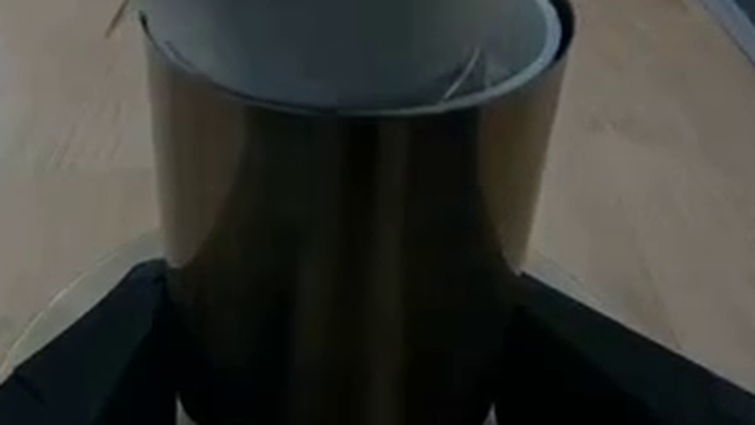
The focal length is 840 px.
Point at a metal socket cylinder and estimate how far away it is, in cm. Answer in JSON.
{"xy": [344, 215], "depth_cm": 6.9}
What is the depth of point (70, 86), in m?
0.223
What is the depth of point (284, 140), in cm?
6.6
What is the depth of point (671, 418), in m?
0.066
